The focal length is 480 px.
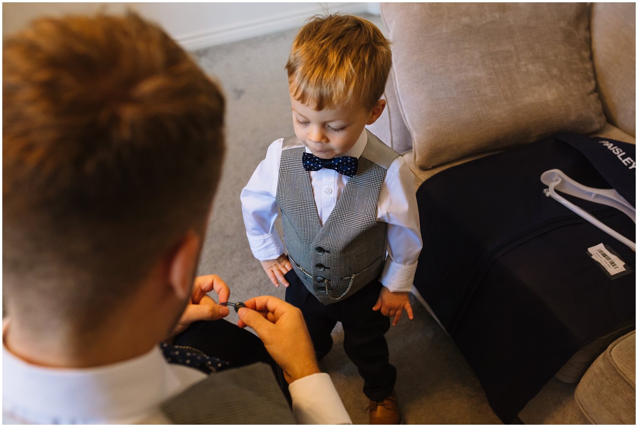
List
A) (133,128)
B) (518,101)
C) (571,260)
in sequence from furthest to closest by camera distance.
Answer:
(518,101), (571,260), (133,128)

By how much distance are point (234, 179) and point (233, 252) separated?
408mm

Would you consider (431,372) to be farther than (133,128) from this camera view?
Yes

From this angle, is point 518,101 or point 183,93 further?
point 518,101

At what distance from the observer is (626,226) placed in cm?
129

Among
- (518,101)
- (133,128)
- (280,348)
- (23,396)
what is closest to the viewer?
(133,128)

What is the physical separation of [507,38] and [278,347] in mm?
1196

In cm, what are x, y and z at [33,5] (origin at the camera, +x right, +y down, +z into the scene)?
(-158, -116, 264)

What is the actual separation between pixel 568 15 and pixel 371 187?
3.52 ft

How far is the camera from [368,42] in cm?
91

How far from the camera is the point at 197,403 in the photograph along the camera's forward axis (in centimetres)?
56

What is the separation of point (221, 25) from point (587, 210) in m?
2.45

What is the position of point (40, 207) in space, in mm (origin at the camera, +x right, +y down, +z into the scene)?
(-229, -5, 391)

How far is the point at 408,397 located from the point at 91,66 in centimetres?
134

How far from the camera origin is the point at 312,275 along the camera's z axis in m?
1.11

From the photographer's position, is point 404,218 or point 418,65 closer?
point 404,218

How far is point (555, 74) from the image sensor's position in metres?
1.51

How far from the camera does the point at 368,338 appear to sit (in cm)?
126

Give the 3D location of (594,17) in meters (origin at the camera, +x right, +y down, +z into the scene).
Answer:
(0.94, -0.67, 1.62)

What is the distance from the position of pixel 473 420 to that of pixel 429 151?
811mm

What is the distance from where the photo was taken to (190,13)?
9.57 ft

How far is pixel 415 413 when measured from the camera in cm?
142

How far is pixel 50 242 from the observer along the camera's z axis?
408 mm
